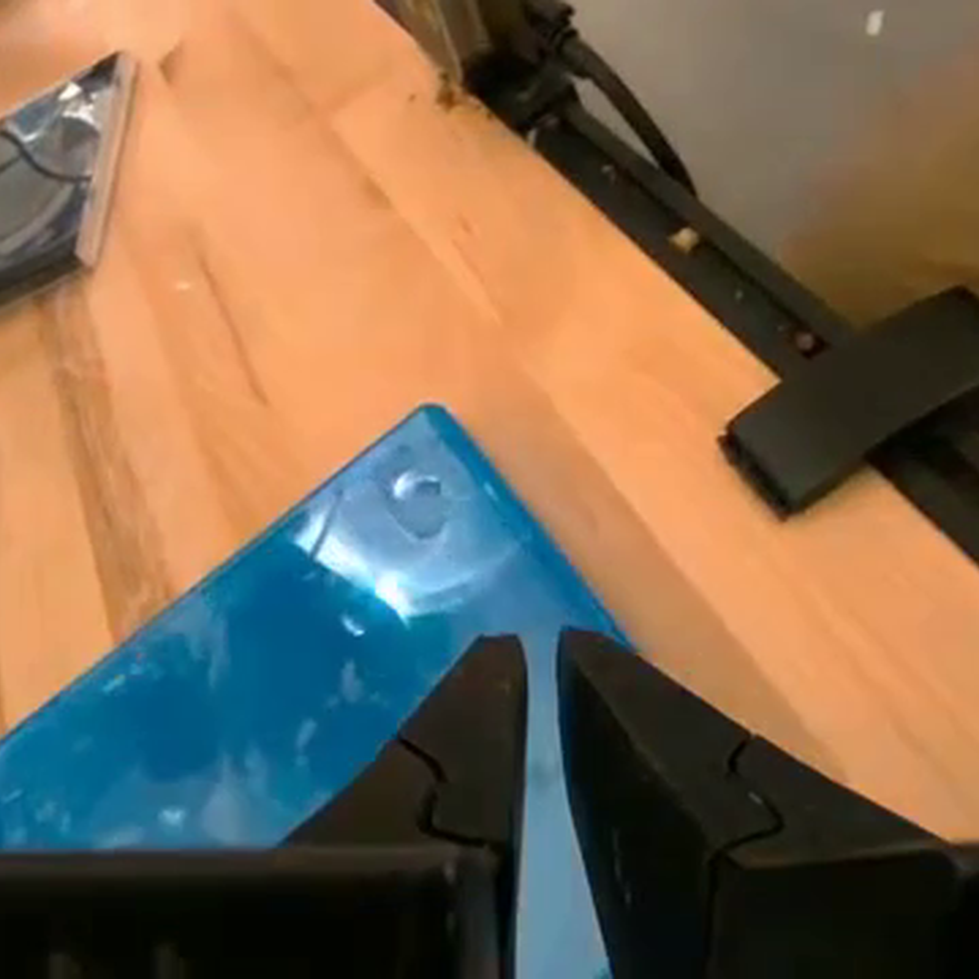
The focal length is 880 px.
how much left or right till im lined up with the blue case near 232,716 6.2cm to the left.
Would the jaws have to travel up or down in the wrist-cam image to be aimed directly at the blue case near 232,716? Down.
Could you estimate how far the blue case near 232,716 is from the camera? 21.0cm.
